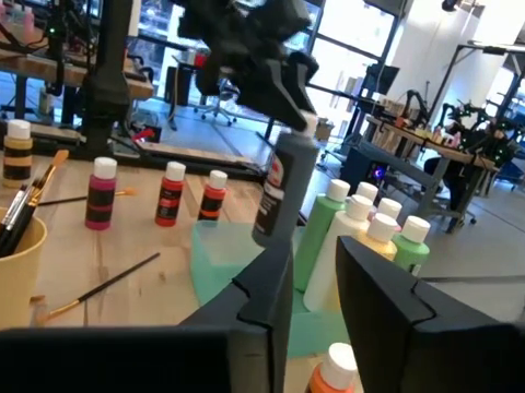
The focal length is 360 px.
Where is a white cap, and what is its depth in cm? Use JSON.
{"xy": [339, 366], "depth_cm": 25.9}
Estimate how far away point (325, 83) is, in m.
5.12
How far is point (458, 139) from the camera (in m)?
3.42
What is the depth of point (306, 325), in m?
0.36
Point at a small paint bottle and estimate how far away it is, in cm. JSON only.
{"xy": [172, 181], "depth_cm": 53.3}
